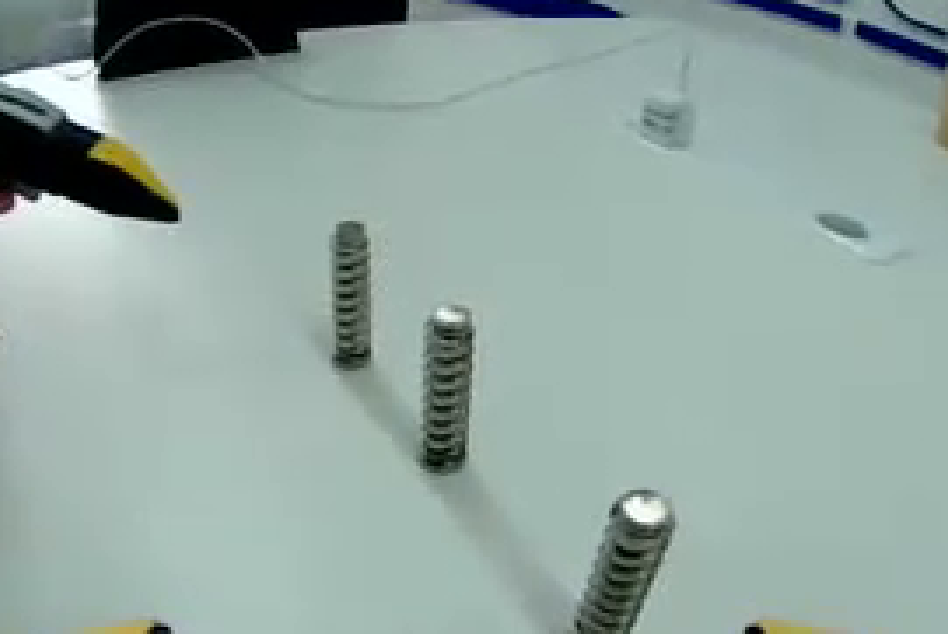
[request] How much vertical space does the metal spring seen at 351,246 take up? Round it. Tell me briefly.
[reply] I'd say 0.06 m.
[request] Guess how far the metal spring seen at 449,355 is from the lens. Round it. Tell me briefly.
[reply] About 0.22 m from the camera.
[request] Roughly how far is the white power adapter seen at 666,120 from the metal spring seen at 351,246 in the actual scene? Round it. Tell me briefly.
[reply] Looks like 0.37 m.
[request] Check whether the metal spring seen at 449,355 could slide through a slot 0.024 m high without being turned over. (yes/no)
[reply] no
